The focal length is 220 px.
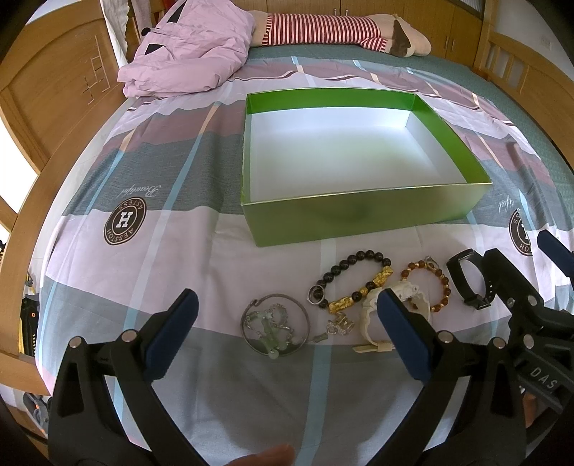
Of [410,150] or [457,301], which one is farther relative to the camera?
[410,150]

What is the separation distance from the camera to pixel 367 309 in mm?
168

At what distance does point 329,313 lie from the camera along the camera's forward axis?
17.7 cm

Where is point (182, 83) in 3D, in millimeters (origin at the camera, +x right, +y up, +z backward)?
(-244, 337, -391)

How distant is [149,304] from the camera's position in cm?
18.4

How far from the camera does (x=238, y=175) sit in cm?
26.8

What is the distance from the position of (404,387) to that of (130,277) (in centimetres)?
29.8

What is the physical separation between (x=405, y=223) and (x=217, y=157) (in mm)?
254

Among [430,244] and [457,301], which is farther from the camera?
[430,244]

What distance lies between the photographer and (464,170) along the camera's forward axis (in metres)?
0.202

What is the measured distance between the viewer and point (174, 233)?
0.746ft

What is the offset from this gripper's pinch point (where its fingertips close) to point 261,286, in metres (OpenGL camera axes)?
(-0.023, -0.018, -0.063)

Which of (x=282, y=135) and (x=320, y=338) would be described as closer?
(x=320, y=338)

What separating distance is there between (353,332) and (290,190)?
6.44 inches

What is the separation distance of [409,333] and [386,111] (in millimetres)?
334

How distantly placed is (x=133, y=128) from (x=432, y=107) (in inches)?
27.01

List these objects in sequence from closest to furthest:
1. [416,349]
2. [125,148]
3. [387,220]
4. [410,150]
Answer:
[416,349]
[387,220]
[410,150]
[125,148]

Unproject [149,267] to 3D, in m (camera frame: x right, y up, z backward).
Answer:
(-0.152, -0.044, -0.206)

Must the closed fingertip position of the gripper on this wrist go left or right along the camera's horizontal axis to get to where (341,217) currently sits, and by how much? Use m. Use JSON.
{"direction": "right", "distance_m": 0.047}

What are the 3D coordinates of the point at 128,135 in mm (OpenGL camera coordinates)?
(-328, 192, -342)

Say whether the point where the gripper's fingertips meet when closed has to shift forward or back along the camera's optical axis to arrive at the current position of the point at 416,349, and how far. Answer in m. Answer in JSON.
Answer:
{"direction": "back", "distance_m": 0.068}

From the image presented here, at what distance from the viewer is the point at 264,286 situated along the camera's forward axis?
0.635 feet

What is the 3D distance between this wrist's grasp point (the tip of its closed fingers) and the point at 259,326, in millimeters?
70

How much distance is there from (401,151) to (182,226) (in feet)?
1.023

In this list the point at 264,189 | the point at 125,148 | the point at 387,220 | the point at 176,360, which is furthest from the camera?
the point at 125,148

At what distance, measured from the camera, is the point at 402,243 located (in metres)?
0.207

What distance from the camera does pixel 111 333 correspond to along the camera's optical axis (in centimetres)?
16.4
